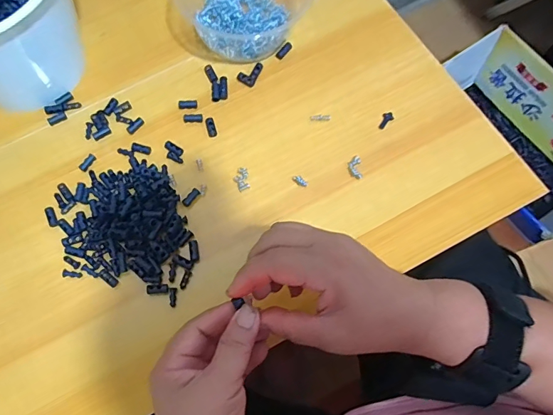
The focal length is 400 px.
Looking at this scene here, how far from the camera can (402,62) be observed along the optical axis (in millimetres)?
450

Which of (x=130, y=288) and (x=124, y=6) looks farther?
(x=124, y=6)

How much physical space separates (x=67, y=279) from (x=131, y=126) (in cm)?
16.1

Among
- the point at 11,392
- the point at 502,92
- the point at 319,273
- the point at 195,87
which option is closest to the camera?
the point at 319,273

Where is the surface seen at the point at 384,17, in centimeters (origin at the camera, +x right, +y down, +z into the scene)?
(11.1, -19.9, 47.3)

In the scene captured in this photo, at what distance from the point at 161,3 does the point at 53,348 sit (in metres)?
0.372

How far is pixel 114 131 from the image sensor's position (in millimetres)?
398

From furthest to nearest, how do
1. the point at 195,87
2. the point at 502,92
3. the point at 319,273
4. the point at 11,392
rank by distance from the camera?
the point at 502,92
the point at 195,87
the point at 11,392
the point at 319,273

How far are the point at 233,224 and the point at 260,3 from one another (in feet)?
0.809

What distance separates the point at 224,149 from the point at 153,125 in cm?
7.7

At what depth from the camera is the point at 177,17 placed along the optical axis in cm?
45.1

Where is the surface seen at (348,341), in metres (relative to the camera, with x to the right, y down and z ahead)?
(0.044, 0.085, 0.252)

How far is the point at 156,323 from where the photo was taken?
12.94 inches

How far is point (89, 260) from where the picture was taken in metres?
0.346

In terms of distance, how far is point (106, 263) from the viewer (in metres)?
0.345

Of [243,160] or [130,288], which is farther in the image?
[243,160]

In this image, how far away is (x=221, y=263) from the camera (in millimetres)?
354

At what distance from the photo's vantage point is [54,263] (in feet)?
1.119

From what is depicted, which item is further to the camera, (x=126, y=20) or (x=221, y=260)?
(x=126, y=20)

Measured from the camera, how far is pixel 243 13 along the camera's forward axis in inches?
17.56

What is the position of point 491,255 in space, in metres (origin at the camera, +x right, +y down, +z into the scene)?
(0.221, 0.053, 0.443)

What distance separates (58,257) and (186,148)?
15.7cm

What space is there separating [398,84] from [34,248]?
387 millimetres
